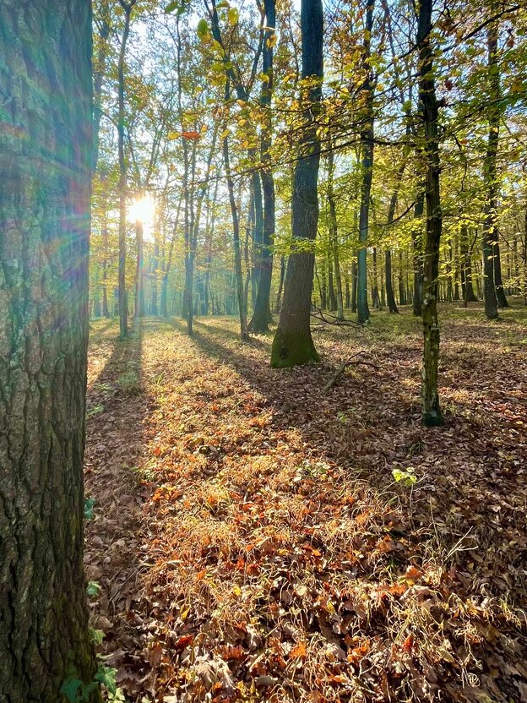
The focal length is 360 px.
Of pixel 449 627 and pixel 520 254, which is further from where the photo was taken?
pixel 520 254

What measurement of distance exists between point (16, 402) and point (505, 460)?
4719 mm

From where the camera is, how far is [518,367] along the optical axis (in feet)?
24.4

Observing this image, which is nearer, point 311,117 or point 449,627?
point 449,627

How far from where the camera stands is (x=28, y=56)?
40.3 inches

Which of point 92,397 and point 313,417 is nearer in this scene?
point 313,417

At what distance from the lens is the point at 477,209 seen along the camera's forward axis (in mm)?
5324

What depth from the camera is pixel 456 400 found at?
587cm

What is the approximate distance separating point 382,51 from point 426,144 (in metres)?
1.13

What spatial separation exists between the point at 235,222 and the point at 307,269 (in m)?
4.42

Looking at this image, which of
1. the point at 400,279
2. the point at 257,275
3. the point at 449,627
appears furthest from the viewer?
the point at 400,279

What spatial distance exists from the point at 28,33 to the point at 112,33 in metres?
13.8

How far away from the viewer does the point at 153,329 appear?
56.5ft

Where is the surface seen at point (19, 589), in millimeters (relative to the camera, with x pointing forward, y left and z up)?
(1436, 898, -835)

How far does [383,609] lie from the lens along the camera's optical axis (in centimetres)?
281

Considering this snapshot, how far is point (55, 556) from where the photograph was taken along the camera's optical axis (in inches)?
62.0

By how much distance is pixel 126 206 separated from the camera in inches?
429

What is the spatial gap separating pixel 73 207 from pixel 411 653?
309 cm

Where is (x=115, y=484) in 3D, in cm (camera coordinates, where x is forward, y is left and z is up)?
(444, 176, -146)

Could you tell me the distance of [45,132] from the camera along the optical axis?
1.13 metres

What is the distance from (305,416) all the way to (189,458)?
1851 mm

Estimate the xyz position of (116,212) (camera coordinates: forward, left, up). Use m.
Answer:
(13.83, 6.17, 5.90)

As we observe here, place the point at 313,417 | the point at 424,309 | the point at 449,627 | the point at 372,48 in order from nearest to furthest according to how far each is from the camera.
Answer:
the point at 449,627 < the point at 372,48 < the point at 424,309 < the point at 313,417
